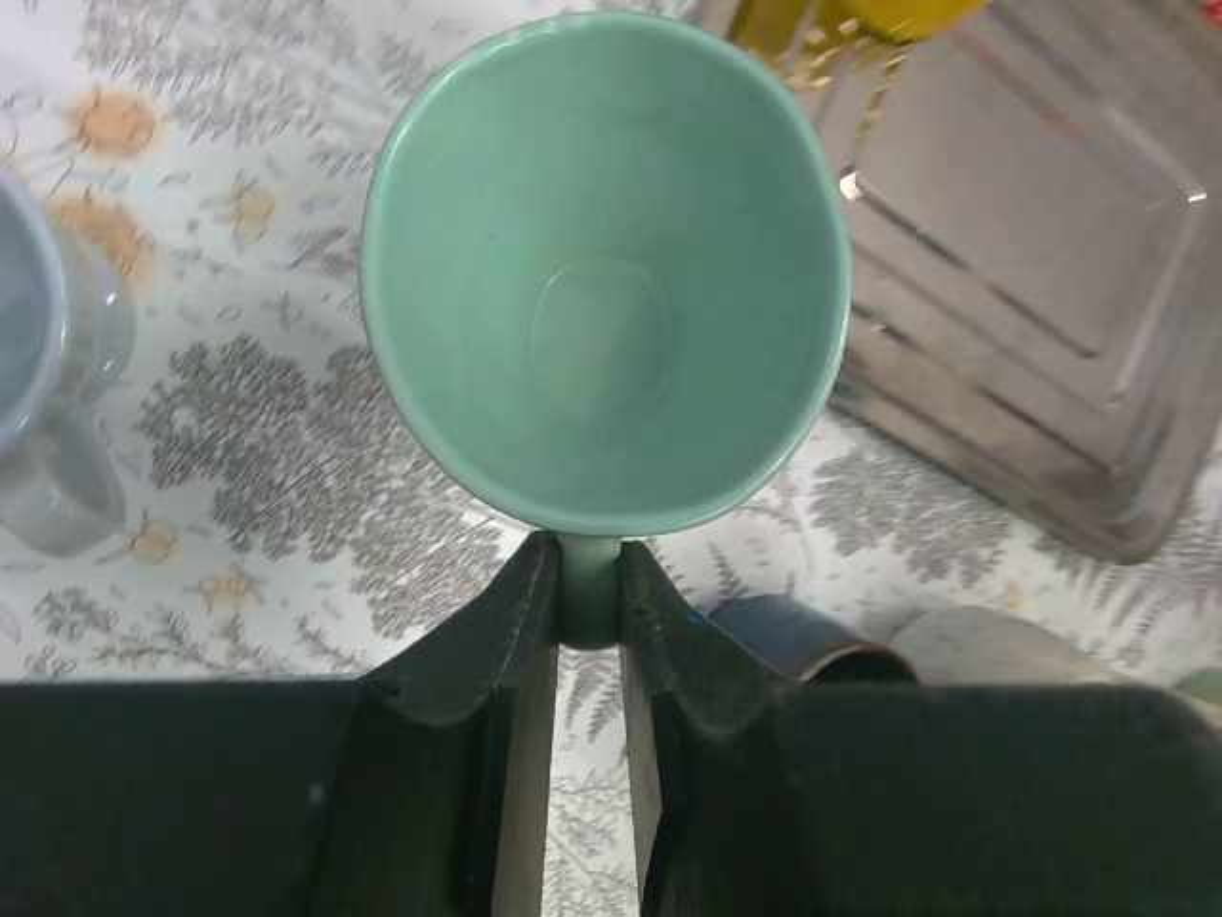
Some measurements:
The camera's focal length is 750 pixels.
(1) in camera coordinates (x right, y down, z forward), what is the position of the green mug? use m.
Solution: (0.002, -0.052, 0.173)
